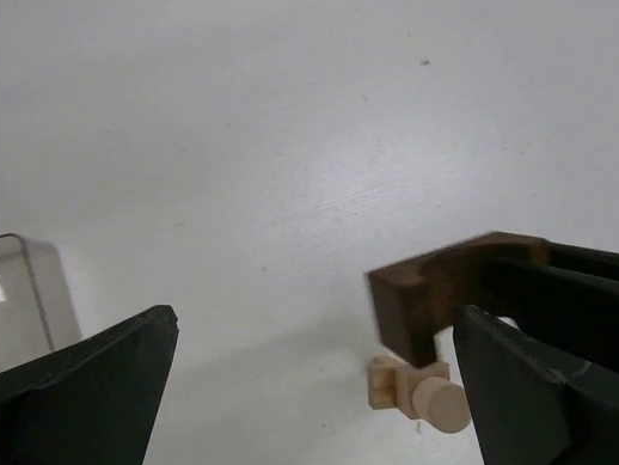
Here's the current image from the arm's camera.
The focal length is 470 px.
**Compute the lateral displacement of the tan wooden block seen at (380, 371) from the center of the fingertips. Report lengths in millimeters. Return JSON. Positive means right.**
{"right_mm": 42}

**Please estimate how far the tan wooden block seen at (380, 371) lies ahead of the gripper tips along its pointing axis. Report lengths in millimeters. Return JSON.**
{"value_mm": 69}

